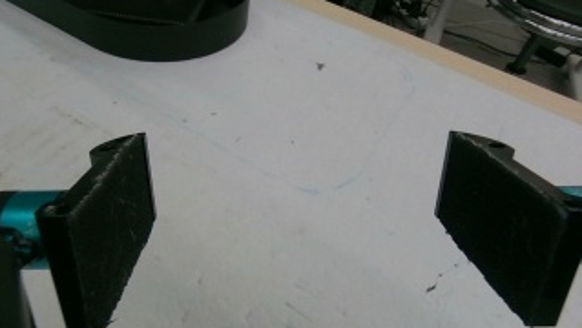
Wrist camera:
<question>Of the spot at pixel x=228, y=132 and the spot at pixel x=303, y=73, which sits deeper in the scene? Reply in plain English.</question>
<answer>The spot at pixel x=303, y=73 is further away.</answer>
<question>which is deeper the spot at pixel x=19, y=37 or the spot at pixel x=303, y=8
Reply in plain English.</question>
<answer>The spot at pixel x=303, y=8.</answer>
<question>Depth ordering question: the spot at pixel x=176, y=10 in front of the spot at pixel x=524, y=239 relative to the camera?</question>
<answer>No.</answer>
